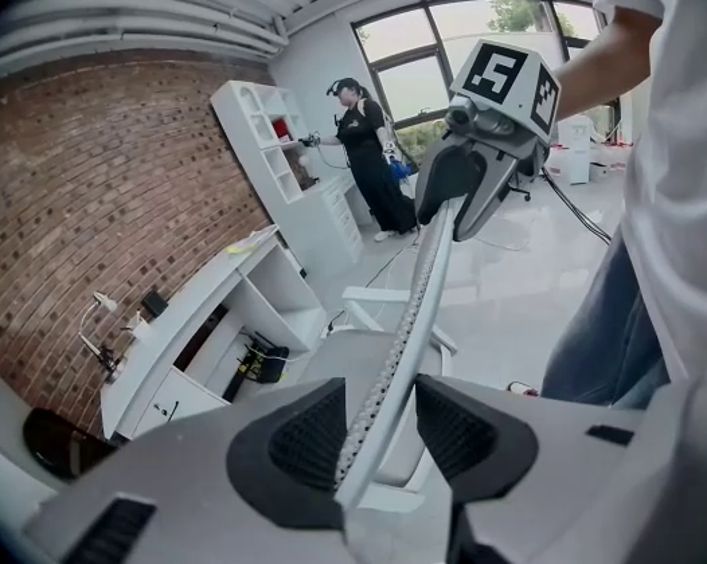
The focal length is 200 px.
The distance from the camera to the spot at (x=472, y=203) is 0.16 m.
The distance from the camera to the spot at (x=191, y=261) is 1.20 m.
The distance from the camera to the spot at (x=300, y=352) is 1.38 m.
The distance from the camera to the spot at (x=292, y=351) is 1.42 m.
